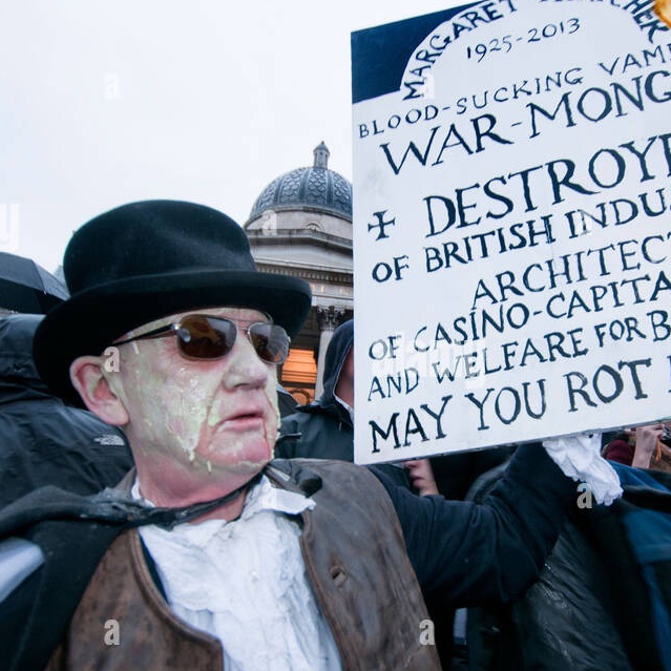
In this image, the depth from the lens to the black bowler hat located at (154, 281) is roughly 0.763 meters.
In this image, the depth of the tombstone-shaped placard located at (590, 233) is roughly 0.915 meters.
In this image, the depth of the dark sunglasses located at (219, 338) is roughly 0.790 meters.
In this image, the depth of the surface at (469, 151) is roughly 1.004 meters.
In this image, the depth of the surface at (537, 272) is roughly 0.929 meters.
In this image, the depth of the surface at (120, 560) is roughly 0.702 meters.
